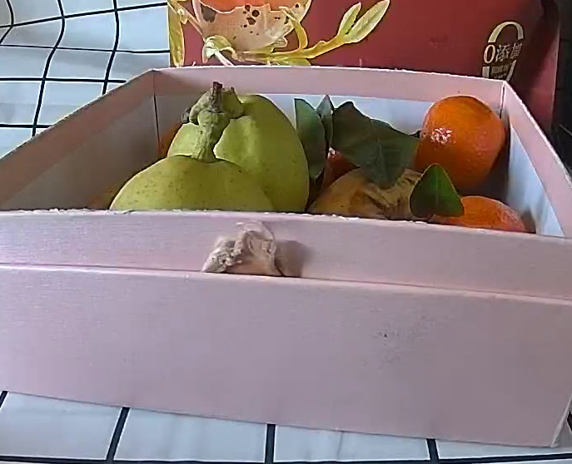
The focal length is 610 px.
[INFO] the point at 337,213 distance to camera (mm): 229
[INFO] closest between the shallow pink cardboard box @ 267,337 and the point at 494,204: shallow pink cardboard box @ 267,337
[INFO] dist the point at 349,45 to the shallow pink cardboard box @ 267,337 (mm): 230
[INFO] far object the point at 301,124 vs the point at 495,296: point at 301,124
